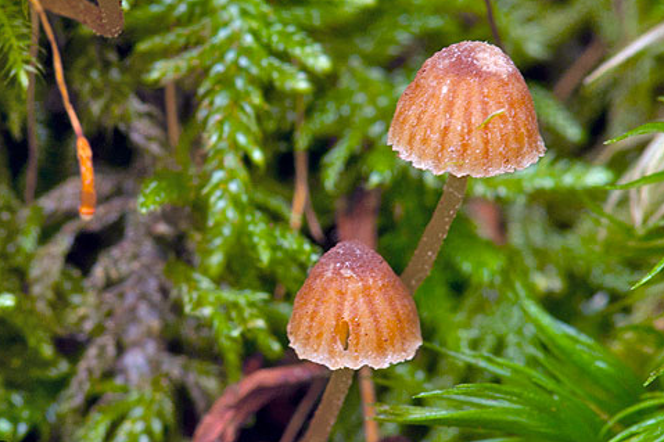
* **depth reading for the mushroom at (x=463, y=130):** 65 millimetres.
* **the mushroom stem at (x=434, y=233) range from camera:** 71 millimetres.
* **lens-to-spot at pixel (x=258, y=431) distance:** 85 millimetres.
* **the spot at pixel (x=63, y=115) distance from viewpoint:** 85 millimetres.
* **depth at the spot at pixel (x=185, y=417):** 85 millimetres.
